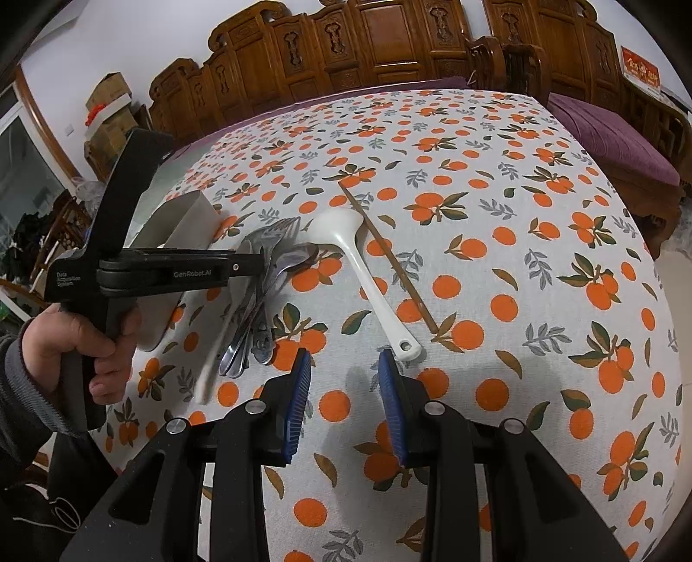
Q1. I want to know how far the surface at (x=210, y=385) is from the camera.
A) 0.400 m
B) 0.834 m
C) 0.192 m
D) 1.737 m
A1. C)

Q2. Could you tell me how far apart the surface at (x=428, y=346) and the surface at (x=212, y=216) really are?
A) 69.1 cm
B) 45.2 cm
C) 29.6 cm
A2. C)

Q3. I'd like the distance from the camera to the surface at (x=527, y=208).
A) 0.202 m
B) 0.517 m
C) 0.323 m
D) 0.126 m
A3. A)

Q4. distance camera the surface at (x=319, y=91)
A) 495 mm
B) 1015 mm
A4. B)

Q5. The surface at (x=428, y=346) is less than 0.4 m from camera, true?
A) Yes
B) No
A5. A)

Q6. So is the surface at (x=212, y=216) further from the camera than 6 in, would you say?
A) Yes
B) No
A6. A)

